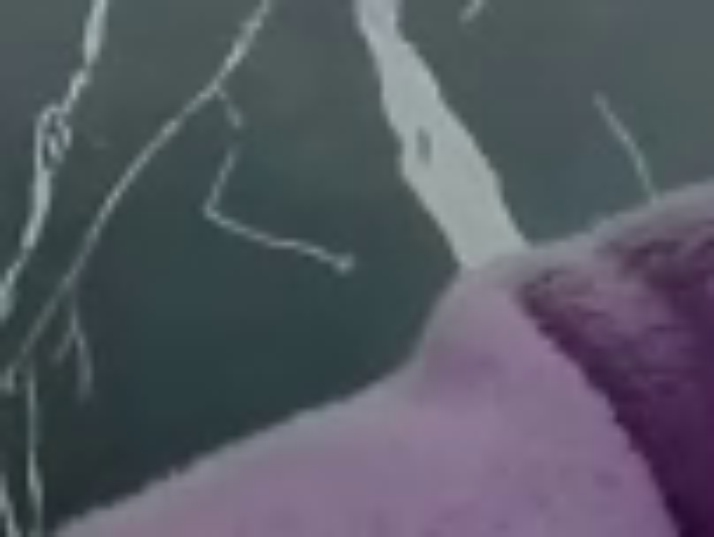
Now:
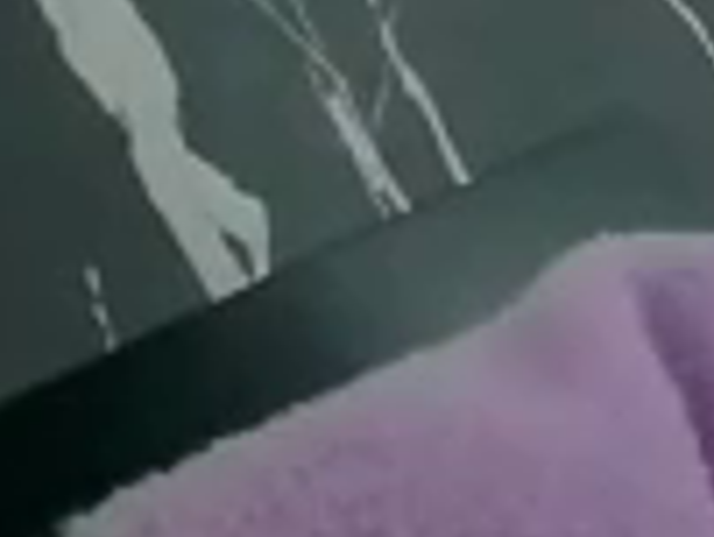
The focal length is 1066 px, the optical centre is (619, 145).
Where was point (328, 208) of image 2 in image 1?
hidden
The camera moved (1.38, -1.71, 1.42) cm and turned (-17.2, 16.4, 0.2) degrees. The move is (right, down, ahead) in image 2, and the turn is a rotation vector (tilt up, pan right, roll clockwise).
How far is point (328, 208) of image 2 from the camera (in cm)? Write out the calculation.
In image 1: hidden, so can't triangulate
Estimated depth ≈ 21.2 cm
